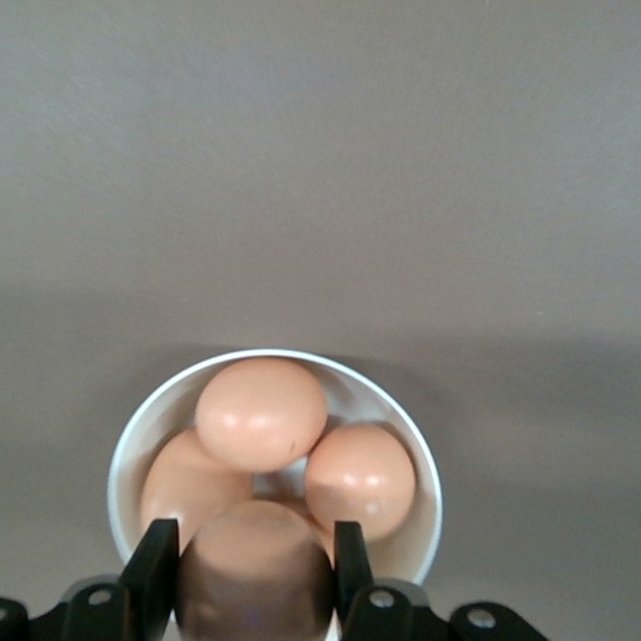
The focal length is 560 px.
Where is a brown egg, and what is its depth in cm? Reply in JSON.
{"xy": [260, 410], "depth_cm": 18.4}
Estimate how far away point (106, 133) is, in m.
0.217
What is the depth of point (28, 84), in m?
0.215
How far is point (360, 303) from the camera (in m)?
0.225
